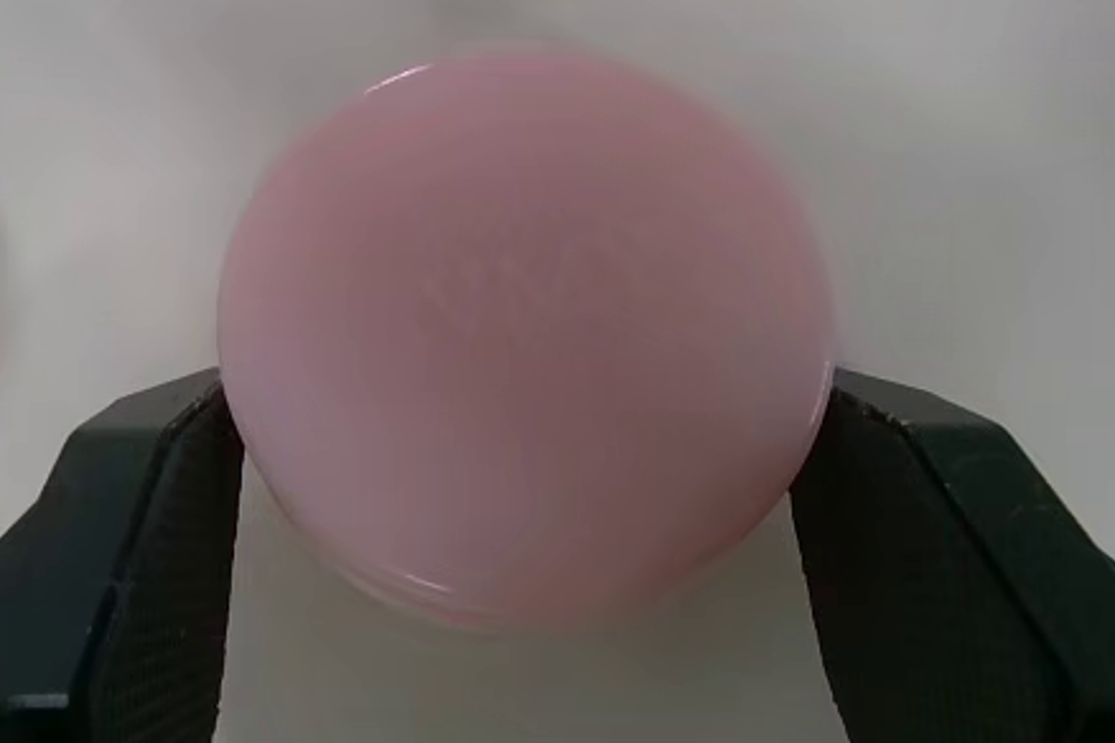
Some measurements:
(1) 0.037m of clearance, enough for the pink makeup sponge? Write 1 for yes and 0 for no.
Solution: 0
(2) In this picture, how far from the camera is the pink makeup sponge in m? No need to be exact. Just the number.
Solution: 0.08
